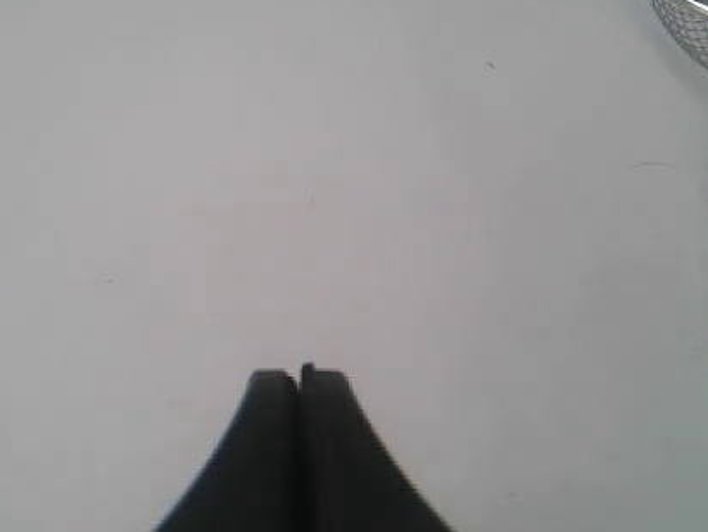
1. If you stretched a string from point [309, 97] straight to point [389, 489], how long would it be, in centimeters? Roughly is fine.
roughly 33 cm
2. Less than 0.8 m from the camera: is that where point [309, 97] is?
yes
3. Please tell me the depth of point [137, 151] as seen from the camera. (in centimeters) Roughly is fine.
Maybe 38 cm.
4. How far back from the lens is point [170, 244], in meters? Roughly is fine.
The camera is 0.33 m from point [170, 244].
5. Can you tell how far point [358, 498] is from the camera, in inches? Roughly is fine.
Point [358, 498] sits about 3 in away.
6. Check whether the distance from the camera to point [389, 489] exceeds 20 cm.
no
